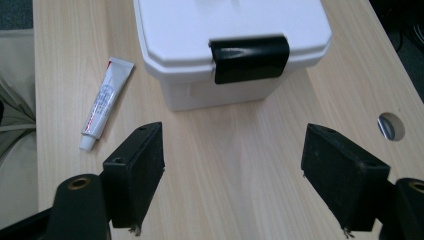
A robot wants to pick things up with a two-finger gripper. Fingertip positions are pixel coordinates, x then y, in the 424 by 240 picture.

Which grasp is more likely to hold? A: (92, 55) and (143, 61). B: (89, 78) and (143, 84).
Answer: B

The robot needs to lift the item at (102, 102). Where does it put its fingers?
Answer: [[90, 97], [123, 107]]

